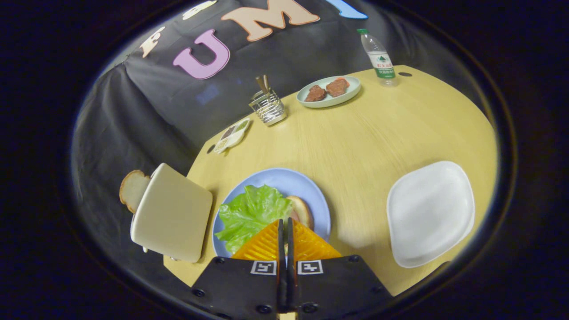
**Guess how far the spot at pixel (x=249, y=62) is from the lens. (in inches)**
Approx. 19.0 inches

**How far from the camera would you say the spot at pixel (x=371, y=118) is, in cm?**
Approx. 25.8 centimetres

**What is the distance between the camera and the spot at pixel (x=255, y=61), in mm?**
Approx. 483 millimetres

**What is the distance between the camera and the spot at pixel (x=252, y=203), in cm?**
Approx. 19.4 centimetres

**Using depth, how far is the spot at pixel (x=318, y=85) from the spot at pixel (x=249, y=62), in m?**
Approx. 0.356 metres

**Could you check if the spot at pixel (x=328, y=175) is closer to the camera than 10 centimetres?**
No

